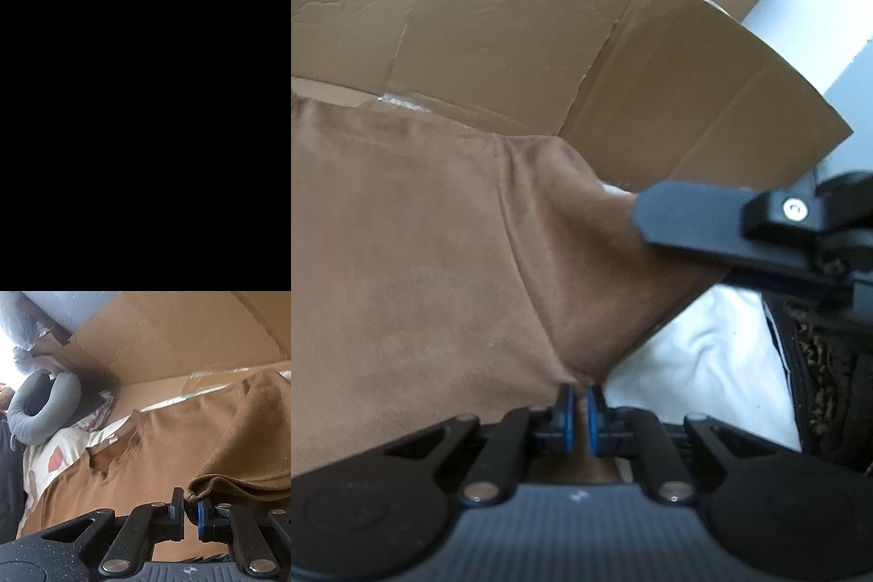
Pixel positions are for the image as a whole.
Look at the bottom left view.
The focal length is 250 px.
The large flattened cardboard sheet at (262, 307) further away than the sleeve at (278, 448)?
Yes.
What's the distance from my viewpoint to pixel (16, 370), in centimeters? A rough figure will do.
~78 centimeters.
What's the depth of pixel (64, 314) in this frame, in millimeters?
~585 millimeters.
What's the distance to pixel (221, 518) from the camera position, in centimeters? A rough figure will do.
~10 centimeters.
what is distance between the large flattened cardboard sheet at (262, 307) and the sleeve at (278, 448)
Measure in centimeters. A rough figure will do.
~17 centimeters.
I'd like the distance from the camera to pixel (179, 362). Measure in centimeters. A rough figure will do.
~47 centimeters.
